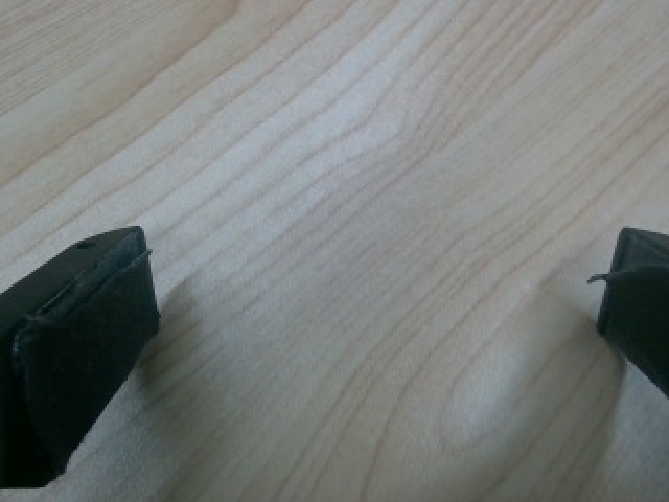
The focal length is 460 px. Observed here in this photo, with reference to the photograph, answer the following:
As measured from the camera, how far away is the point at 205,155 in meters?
0.115

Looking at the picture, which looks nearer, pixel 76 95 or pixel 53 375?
pixel 53 375

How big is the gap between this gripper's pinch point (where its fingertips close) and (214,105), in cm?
6.1

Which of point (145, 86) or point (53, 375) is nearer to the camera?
point (53, 375)

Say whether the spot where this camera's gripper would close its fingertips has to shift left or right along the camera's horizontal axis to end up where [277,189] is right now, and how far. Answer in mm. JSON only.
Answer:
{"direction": "left", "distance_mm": 26}

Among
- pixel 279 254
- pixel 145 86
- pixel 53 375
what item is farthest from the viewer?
pixel 145 86

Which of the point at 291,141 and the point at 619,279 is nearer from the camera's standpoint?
the point at 619,279

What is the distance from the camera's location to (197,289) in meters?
0.100

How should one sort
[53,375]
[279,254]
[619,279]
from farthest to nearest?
[279,254] > [619,279] > [53,375]

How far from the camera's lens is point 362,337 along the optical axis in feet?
0.312

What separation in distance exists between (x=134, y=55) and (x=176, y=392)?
0.311 feet

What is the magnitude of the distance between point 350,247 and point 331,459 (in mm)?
44

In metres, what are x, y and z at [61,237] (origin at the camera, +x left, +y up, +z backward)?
(0.063, 0.003, -0.106)

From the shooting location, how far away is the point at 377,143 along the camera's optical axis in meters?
0.116

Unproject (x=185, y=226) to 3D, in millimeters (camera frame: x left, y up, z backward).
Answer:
(35, 6, -107)

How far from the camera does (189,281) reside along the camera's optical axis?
101mm

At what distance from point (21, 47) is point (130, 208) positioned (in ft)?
0.216

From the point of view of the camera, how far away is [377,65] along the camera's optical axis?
12.6 cm

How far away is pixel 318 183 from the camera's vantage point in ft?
0.365

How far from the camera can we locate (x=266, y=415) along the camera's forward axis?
0.293ft

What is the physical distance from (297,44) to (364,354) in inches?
3.53

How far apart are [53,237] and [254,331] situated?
53mm

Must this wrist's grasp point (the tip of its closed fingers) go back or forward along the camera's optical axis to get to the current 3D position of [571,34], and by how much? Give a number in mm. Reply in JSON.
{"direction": "forward", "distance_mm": 20}

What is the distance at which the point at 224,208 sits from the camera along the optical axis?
0.109 metres

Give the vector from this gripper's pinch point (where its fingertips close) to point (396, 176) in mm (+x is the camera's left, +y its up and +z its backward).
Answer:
(-3, 20, 0)

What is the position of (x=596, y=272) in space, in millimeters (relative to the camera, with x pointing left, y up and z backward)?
(-59, -5, -101)

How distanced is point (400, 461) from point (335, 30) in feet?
0.376
